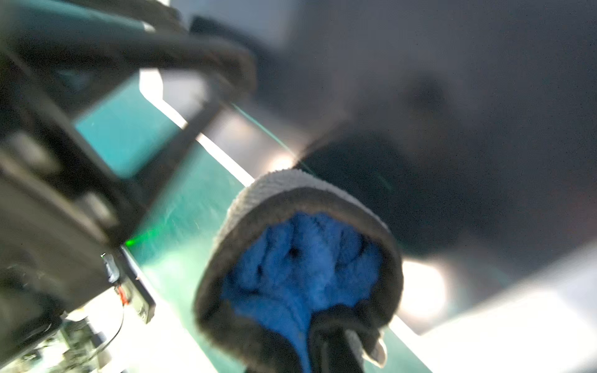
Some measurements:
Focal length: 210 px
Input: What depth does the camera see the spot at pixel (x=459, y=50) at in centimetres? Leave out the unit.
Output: 6.6
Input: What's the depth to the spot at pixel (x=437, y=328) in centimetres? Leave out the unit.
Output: 9.7
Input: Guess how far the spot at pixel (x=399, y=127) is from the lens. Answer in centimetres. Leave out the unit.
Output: 8.1
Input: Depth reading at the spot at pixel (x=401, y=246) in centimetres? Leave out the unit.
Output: 9.4
